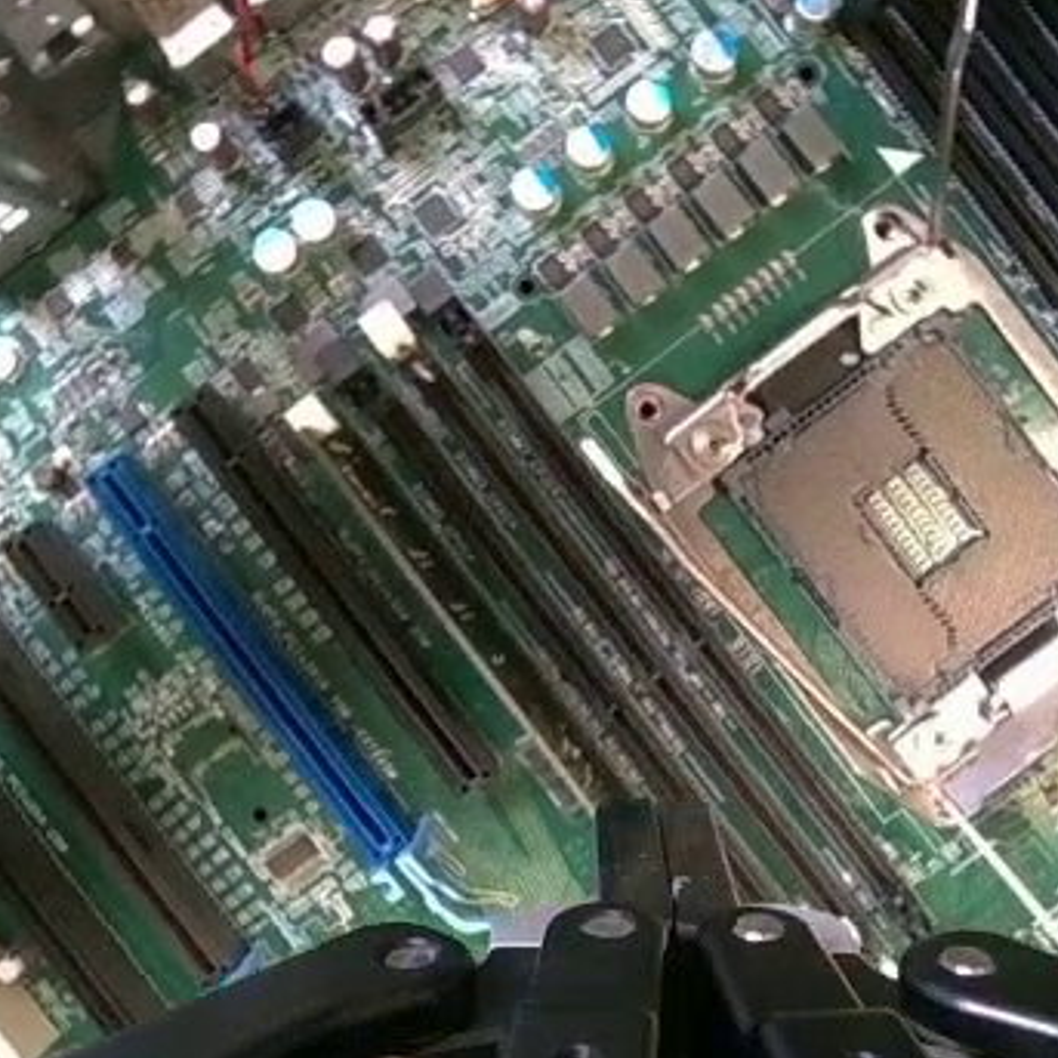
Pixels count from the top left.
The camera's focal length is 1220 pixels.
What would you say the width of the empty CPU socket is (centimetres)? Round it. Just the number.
5
